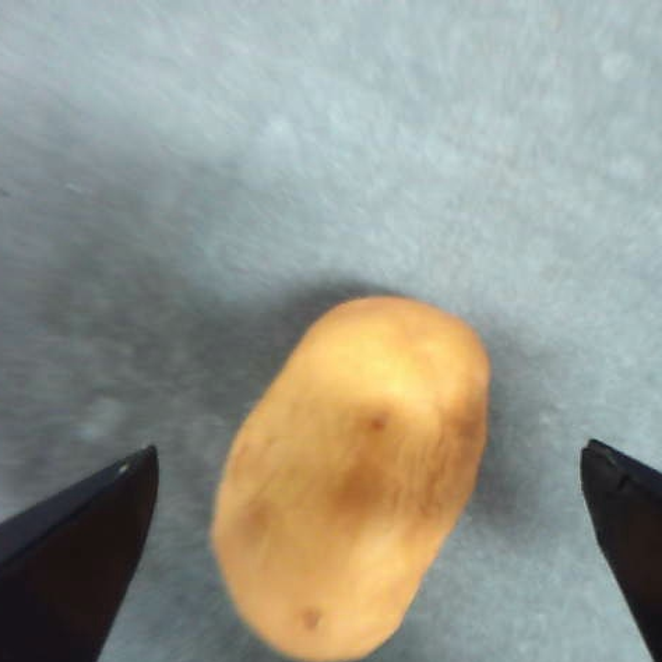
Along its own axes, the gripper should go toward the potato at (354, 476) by 0.1 inches to the left and 0.3 inches down.
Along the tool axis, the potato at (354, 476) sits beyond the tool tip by 0.3 inches.
